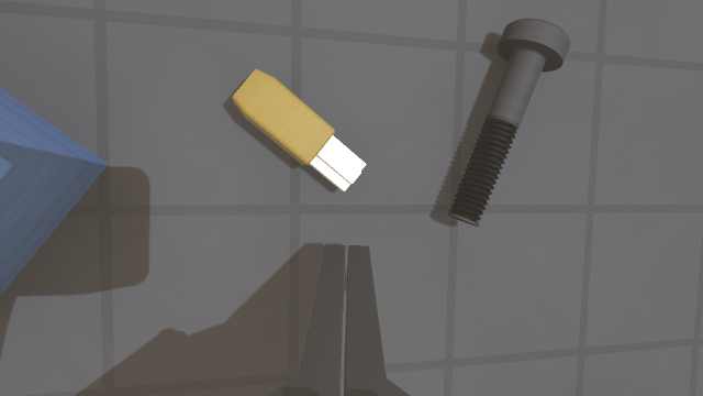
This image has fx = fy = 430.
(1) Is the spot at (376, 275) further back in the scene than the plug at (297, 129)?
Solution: yes
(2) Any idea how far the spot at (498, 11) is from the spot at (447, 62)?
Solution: 0.03 meters
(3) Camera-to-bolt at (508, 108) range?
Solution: 0.15 meters
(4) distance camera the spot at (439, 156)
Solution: 0.16 meters
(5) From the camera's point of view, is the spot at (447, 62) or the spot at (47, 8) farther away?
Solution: the spot at (447, 62)
